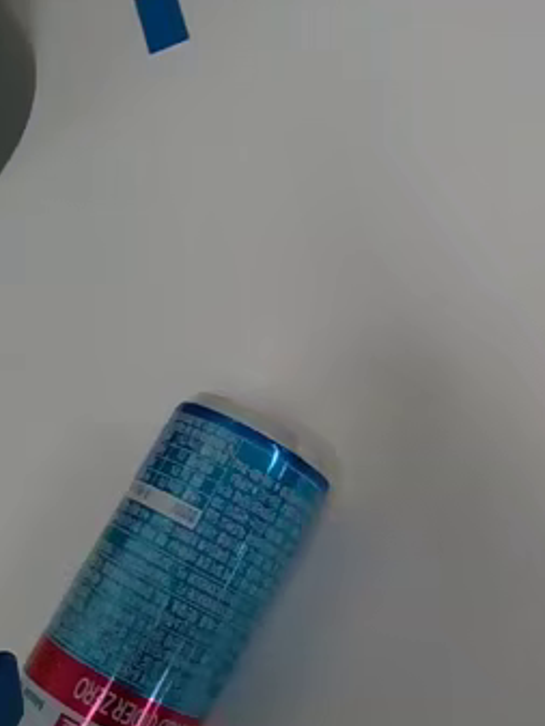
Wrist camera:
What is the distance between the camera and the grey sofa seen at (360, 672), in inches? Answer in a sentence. I don't see any grey sofa in this image.
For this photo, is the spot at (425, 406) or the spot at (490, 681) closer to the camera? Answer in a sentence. The nearer one is the spot at (490, 681).
